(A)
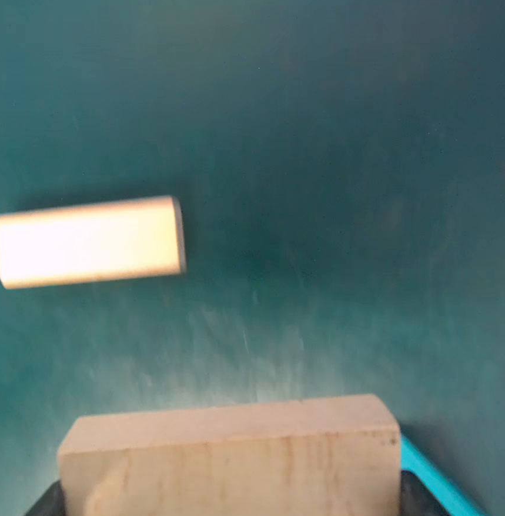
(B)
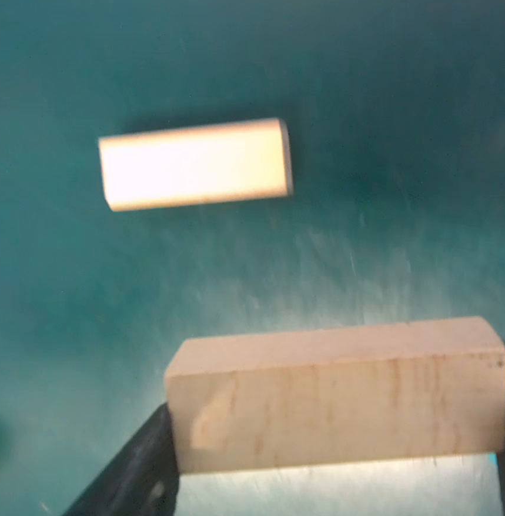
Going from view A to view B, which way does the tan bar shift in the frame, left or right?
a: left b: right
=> b
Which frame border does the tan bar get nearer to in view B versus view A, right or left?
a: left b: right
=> b
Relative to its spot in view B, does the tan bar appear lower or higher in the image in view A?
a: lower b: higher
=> a
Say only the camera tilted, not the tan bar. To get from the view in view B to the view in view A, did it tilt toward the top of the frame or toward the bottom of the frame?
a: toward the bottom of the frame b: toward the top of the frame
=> b
